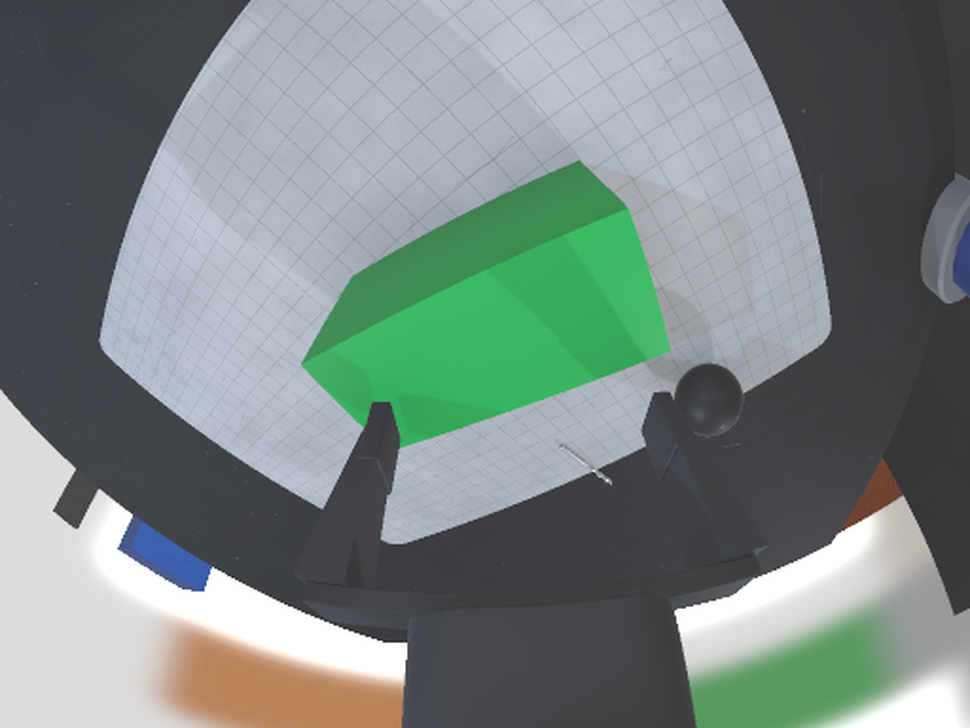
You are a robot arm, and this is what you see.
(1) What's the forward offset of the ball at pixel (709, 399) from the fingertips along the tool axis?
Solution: 0.035 metres
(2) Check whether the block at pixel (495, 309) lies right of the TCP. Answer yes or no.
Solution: no
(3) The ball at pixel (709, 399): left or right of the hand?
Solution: right
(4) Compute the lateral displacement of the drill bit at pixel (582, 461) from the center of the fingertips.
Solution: right 0.052 metres
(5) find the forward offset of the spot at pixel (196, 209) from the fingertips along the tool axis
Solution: 0.070 metres
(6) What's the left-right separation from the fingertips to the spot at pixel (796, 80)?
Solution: right 0.122 metres
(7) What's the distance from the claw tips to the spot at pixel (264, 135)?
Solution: 0.154 metres
